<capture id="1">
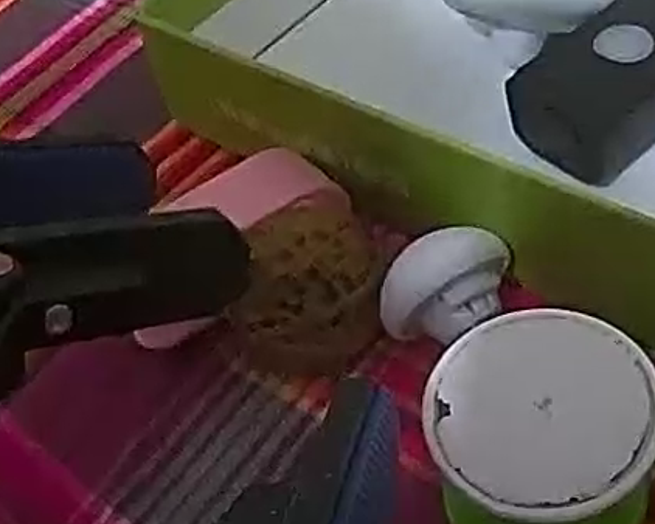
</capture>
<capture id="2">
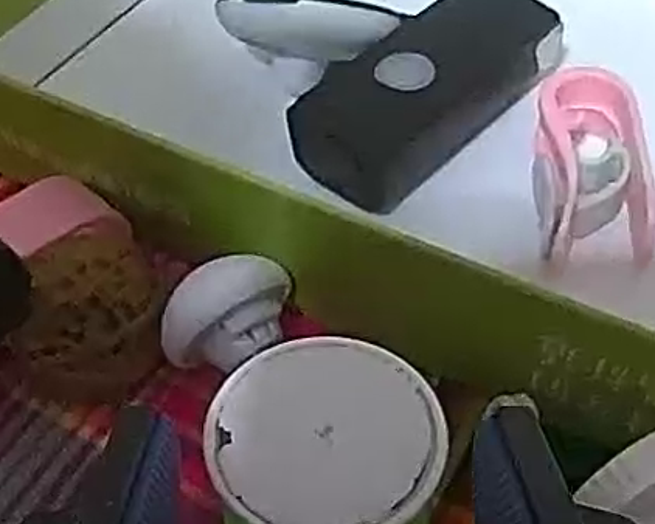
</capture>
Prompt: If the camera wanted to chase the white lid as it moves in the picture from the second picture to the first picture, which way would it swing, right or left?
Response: right

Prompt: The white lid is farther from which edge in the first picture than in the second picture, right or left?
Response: left

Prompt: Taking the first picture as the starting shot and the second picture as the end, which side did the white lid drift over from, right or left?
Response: right

